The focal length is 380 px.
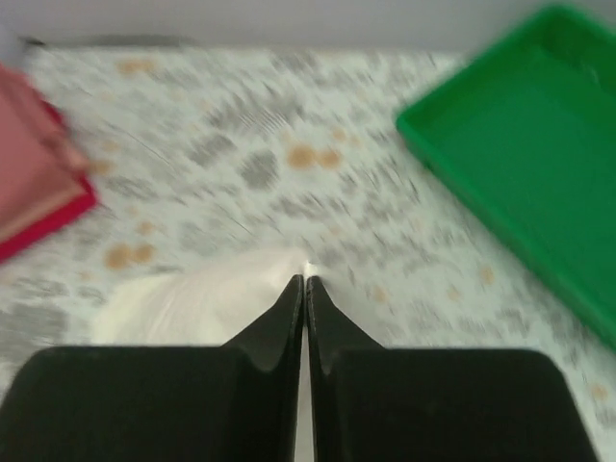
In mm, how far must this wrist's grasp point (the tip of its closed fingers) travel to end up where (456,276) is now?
315

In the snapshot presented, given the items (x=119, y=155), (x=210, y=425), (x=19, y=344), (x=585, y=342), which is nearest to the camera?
(x=210, y=425)

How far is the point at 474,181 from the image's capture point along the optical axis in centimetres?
44.8

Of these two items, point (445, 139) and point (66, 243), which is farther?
point (66, 243)

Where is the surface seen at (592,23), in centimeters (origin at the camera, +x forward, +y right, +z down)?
(42.1, 31.9, -23.8)

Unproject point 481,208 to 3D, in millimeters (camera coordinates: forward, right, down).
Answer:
(399, 184, -28)

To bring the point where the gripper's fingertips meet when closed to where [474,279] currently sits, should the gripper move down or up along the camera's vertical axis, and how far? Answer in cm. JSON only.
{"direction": "down", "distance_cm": 2.9}

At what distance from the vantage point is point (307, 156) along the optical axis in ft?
1.68

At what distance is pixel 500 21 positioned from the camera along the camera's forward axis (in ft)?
1.57

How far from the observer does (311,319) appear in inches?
3.96

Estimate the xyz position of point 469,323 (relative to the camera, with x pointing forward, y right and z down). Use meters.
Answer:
(0.396, 0.169, 0.093)

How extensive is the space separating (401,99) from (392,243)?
0.681 ft

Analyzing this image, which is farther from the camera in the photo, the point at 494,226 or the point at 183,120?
the point at 183,120

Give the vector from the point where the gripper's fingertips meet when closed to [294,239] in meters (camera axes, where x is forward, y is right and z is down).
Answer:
(0.324, -0.016, -0.014)

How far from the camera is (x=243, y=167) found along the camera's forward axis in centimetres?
52.8

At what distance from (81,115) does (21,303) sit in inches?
12.73

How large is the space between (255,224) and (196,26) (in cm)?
37.4

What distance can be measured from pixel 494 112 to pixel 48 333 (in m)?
0.65

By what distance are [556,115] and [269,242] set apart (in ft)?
1.27

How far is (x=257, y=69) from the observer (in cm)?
59.0

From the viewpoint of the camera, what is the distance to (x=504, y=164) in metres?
0.45

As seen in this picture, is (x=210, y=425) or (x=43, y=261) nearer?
(x=210, y=425)

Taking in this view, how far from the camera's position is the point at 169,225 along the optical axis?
20.48 inches

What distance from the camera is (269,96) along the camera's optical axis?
56.5 cm

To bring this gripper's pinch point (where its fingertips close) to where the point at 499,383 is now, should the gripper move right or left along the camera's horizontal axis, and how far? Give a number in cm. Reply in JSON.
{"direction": "right", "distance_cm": 1.7}

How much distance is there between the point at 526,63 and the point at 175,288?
534 mm

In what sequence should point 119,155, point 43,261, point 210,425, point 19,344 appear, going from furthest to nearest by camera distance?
point 119,155 → point 43,261 → point 19,344 → point 210,425
